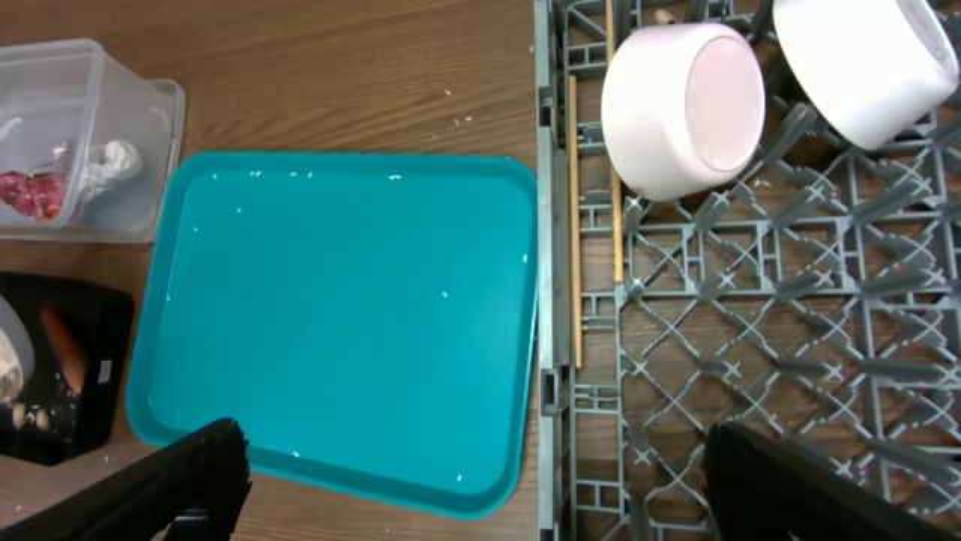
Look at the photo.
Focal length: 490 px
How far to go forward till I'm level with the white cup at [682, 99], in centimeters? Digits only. 22
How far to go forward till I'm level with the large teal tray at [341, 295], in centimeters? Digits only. 34
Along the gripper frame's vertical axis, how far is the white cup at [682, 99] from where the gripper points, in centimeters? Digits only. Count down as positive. -4
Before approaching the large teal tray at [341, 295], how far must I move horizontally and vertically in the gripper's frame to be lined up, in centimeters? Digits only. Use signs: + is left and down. 13, 14
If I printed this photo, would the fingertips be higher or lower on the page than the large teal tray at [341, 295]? Lower.
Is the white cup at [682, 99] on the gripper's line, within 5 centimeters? No.
